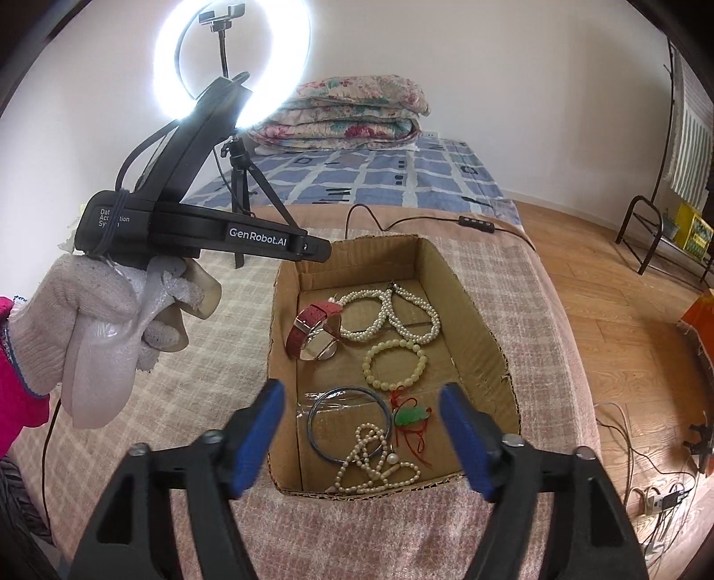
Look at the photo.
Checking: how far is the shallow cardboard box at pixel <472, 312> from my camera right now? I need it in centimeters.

23.2 cm

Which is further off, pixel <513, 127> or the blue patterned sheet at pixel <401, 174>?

pixel <513, 127>

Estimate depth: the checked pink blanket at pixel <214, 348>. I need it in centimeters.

28.7 cm

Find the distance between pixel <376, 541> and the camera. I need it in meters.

0.152 m

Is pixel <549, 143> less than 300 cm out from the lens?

yes

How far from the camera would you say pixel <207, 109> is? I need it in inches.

3.8 in

